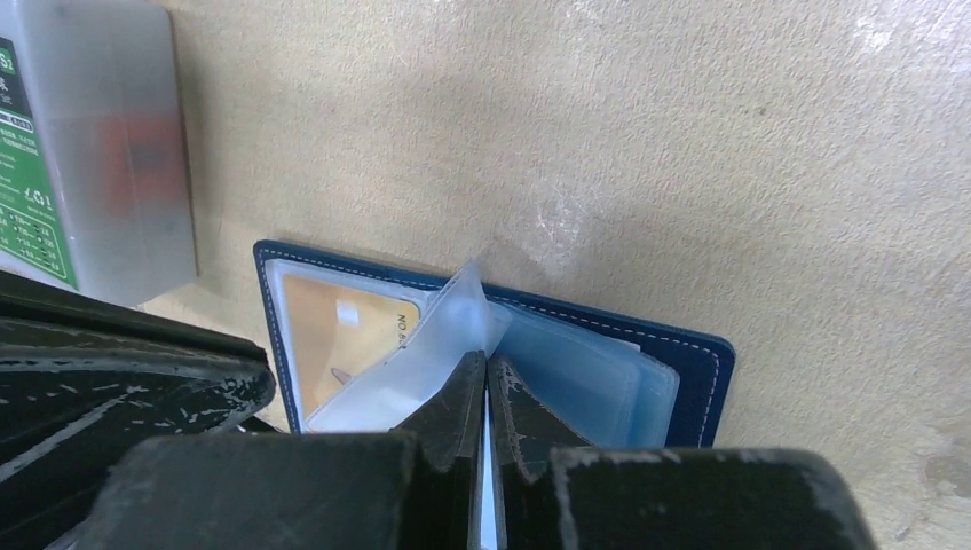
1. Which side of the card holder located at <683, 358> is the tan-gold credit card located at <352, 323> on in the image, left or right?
left
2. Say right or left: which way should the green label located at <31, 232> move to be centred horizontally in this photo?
right
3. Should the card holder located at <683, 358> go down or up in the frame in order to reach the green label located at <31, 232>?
up
